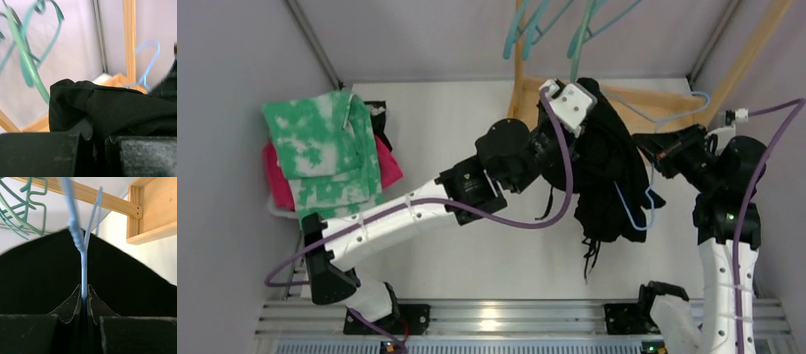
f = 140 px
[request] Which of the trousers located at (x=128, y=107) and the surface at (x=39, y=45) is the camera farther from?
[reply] The surface at (x=39, y=45).
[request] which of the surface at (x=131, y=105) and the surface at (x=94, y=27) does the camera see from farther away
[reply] The surface at (x=94, y=27).
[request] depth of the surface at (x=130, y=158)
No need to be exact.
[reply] ~30 millimetres.
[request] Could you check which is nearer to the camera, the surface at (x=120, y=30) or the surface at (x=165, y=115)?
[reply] The surface at (x=165, y=115).
